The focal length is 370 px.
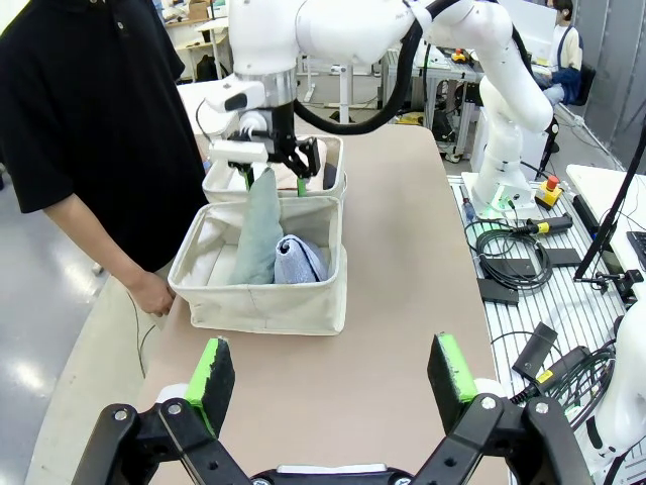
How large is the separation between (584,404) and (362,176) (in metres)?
0.764

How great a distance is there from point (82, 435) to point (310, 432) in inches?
55.62

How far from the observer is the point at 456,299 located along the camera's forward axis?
0.655 meters

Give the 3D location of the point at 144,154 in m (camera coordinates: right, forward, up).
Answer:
(-0.359, 0.670, 0.188)

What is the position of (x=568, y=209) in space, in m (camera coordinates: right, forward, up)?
(0.831, 1.026, 0.123)

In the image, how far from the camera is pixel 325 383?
55.4 centimetres

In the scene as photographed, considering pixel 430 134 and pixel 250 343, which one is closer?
pixel 250 343

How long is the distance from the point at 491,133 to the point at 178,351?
0.966 m

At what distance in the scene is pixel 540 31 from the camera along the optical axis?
187.0 centimetres

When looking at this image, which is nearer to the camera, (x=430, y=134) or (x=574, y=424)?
(x=574, y=424)

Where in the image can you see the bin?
(267, 304)

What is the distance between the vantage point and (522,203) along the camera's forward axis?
3.318 feet

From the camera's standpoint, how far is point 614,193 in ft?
3.211

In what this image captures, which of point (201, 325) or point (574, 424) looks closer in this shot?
point (574, 424)

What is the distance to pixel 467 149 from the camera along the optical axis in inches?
103.20

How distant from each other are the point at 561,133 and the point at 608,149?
1.864 ft

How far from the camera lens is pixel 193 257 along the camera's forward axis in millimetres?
671

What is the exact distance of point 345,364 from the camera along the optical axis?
1.894 ft
